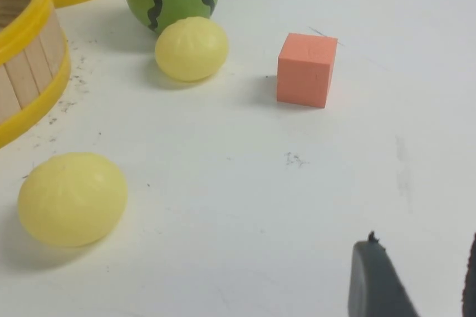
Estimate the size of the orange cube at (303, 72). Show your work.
True size ~ 4.6 cm
Endpoints: (299, 104), (310, 35)
Size in the image = sqrt((310 - 299)**2 + (104 - 35)**2) = 70 px
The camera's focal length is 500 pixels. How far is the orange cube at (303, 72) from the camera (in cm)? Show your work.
Distance from the camera = focal length * true size / size in the image = 500 * 4.6 / 70 = 32.9 cm
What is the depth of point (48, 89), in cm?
34.5
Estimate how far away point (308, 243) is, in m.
0.264
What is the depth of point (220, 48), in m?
0.357
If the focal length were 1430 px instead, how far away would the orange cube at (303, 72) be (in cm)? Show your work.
Distance from the camera = focal length * true size / size in the image = 1430 * 4.6 / 70 = 94.0 cm
